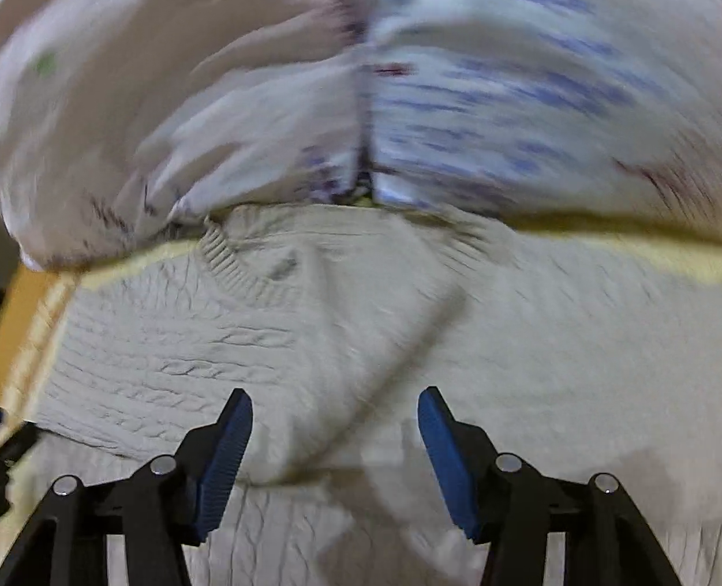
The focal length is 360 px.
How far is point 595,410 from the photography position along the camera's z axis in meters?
0.132

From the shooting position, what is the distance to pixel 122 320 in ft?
0.784

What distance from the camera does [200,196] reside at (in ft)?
0.741

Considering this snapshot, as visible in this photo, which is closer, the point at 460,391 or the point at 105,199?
the point at 460,391

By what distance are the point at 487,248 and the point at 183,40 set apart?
21.9 centimetres

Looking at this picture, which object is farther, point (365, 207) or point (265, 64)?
point (365, 207)

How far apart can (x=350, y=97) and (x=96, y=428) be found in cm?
25.4

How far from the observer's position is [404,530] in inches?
4.75

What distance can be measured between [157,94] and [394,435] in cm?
24.4

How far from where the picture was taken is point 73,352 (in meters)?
0.219

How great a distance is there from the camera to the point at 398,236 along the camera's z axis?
0.707 ft

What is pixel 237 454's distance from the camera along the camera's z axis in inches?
3.64

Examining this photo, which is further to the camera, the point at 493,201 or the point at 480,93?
the point at 493,201

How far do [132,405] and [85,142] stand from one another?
0.640 ft

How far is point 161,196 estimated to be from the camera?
233 millimetres

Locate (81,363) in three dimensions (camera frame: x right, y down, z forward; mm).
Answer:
(-218, 53, 209)

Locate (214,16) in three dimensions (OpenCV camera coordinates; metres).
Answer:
(-0.080, -0.163, 0.146)

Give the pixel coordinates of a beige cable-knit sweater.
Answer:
[539,337]
